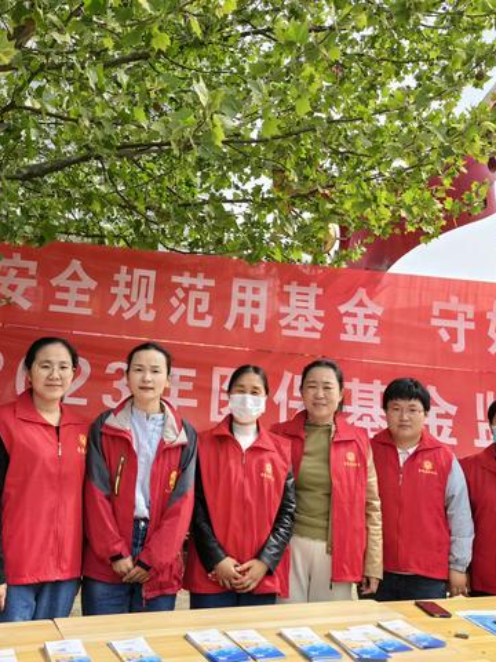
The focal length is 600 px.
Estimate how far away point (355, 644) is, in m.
2.066
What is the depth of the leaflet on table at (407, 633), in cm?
220.2
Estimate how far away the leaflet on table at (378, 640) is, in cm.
215.4
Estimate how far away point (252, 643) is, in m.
2.043
